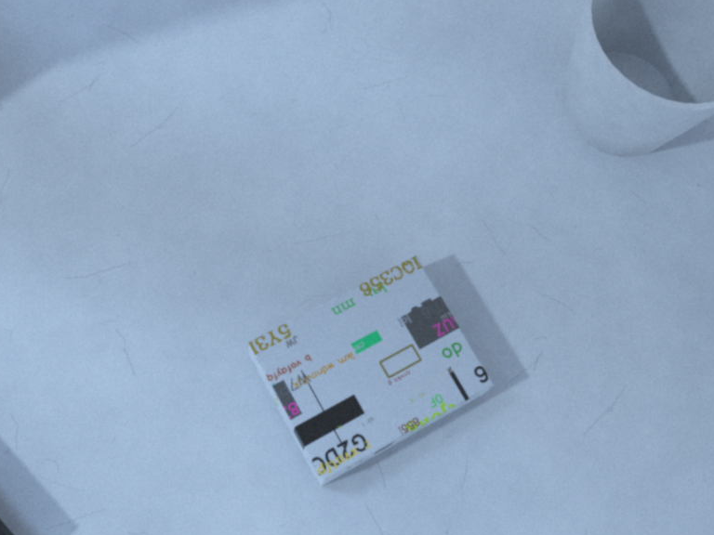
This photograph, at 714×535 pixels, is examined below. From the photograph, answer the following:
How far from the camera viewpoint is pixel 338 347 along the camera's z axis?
436 mm

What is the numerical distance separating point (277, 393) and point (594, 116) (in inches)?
8.16

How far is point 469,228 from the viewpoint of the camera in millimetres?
490

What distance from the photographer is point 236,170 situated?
48.8cm

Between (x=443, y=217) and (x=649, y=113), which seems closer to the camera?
(x=649, y=113)

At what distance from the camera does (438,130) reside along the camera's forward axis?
50.5 centimetres

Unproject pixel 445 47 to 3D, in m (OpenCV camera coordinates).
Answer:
(0.048, -0.119, 0.520)

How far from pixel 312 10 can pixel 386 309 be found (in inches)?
7.06

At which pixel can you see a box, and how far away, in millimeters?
[368, 369], 435 millimeters

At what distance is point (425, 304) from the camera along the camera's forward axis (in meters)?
0.446

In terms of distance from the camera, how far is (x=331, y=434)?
42.4 centimetres

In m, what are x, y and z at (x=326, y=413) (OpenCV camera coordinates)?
(-0.013, 0.065, 0.427)

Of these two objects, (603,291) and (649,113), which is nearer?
(649,113)

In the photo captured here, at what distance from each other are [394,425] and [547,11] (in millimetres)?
253

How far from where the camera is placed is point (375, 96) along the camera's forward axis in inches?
19.99

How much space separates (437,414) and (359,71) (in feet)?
0.628

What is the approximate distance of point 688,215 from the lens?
503 millimetres
